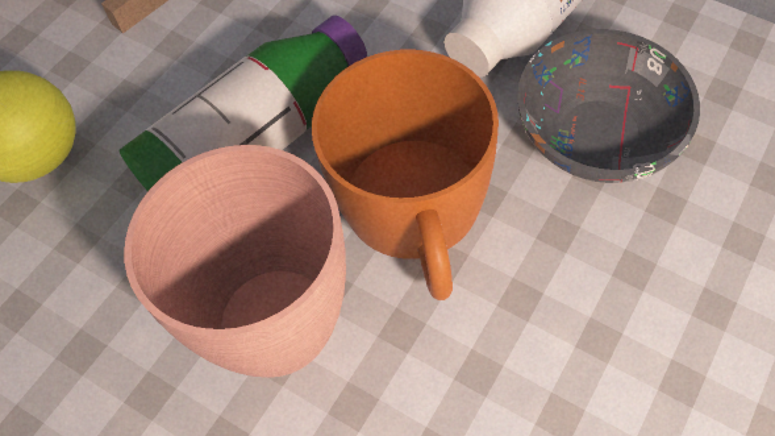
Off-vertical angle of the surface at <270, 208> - 8°
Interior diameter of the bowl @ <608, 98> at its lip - 0.086 m
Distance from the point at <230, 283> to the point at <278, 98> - 0.093 m
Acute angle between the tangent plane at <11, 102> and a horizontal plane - 24°
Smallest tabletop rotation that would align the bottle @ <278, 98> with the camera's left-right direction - 45°
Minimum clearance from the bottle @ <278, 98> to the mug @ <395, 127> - 0.021 m
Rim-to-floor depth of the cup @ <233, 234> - 0.087 m
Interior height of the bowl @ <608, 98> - 0.030 m
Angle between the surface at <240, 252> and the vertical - 14°
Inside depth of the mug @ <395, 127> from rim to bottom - 0.065 m
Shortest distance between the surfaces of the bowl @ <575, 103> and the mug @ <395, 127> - 0.021 m
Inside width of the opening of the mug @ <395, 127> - 0.079 m
